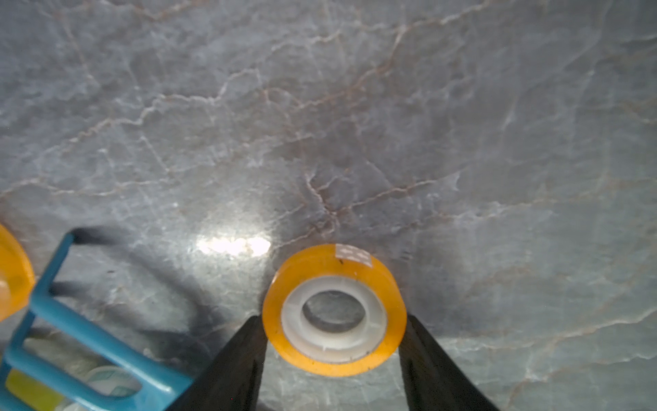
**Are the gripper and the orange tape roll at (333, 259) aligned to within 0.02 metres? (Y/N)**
N

